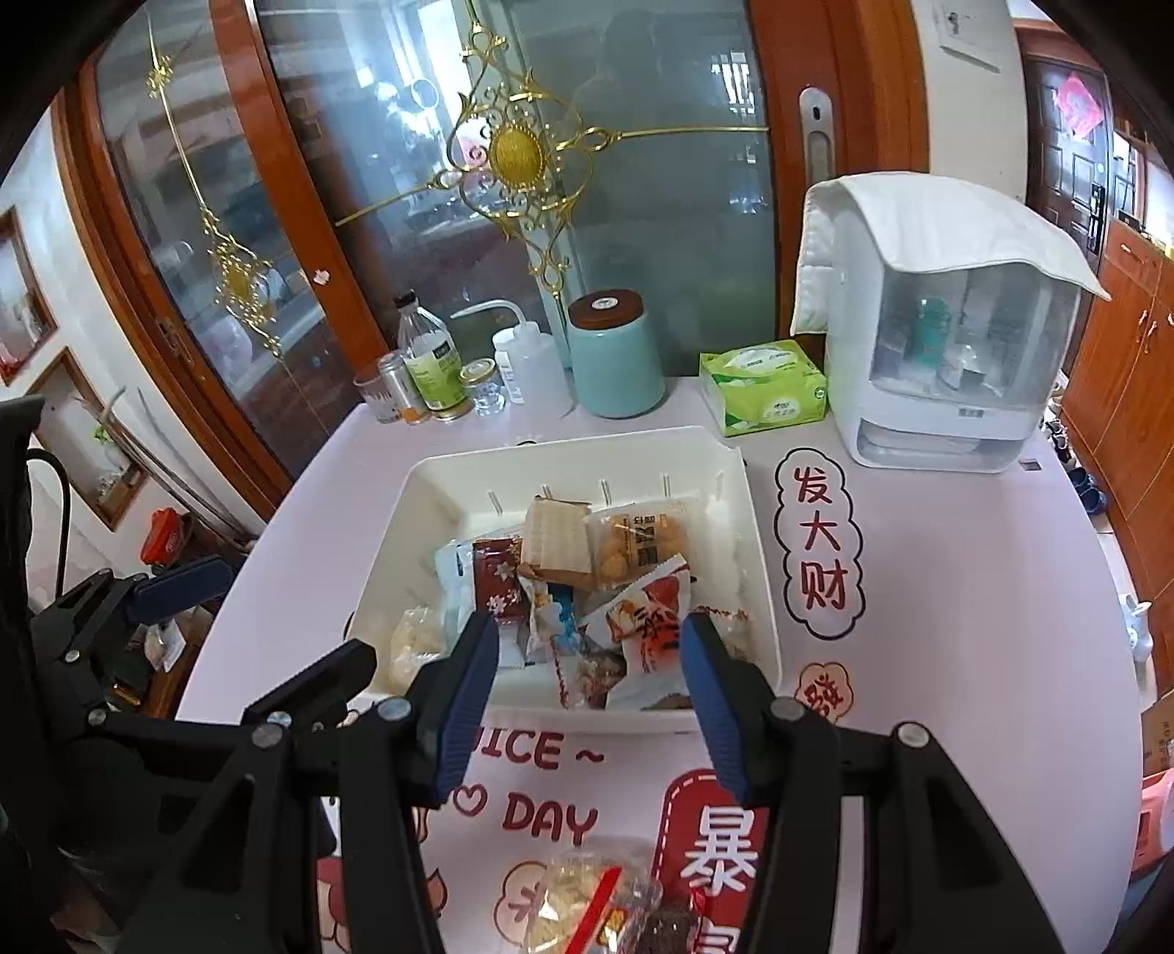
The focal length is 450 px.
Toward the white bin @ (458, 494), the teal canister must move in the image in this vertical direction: down.
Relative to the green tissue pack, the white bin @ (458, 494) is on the left in the image.
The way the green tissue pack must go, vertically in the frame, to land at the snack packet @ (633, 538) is down.
